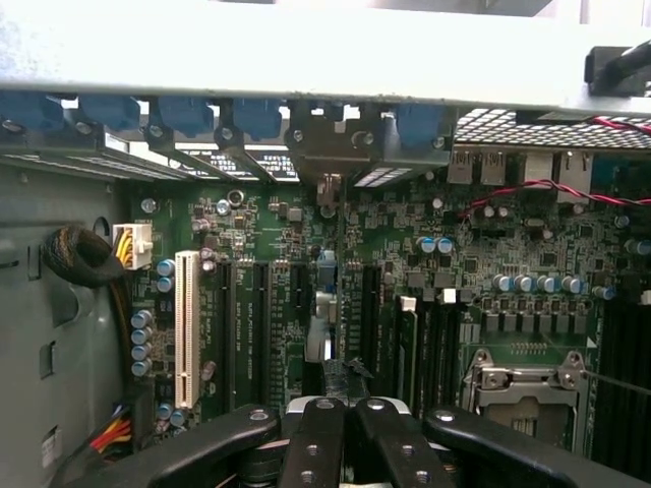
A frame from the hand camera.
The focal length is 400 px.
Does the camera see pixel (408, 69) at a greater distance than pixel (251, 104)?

No.

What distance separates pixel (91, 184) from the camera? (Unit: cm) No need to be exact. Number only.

20

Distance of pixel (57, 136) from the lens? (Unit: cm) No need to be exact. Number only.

11

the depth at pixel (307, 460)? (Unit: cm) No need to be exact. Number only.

8

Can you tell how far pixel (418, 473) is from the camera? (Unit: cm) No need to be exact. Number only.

7

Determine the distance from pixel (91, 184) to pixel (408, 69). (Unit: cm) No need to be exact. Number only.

18

